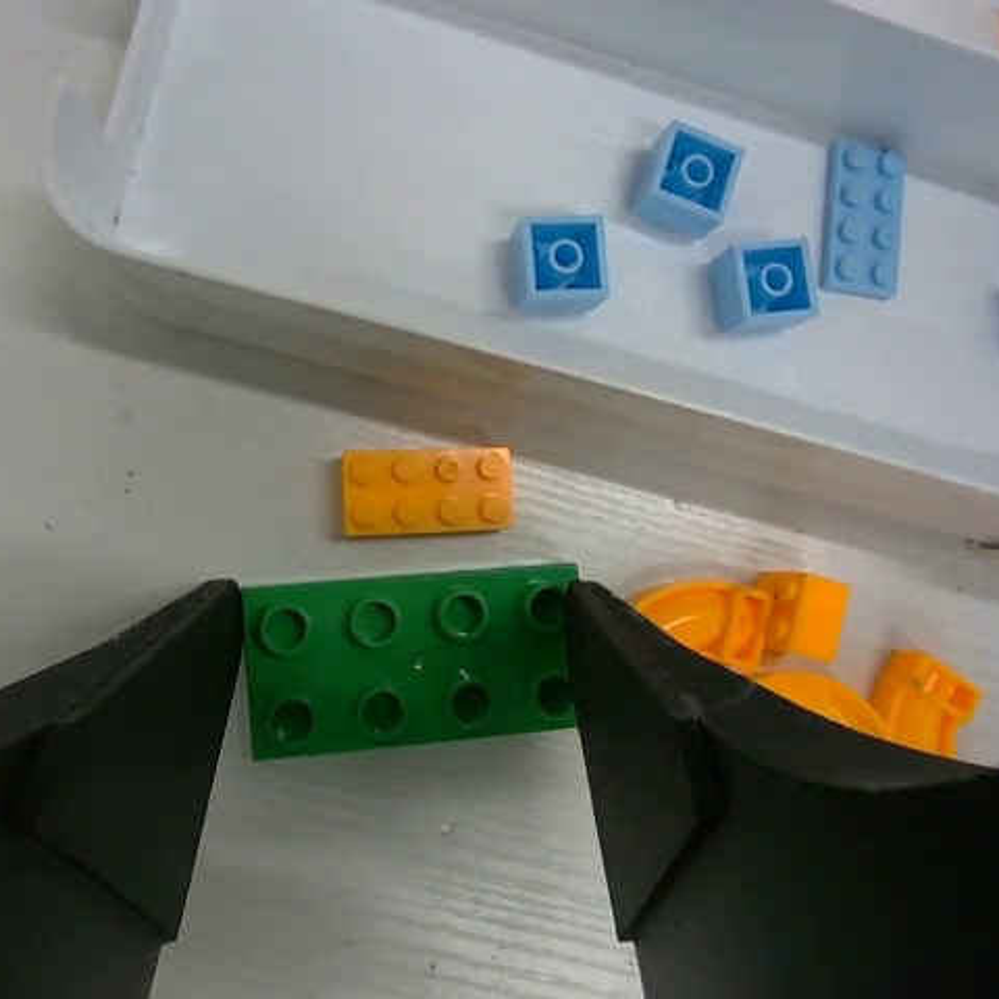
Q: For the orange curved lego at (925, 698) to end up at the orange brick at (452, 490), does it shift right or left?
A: left
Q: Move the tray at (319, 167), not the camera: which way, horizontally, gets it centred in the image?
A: right
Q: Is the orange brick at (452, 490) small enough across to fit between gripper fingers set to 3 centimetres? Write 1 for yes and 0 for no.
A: 1
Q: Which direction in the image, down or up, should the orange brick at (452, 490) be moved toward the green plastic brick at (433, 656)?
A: down
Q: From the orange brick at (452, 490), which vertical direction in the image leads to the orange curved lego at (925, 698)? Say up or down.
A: down
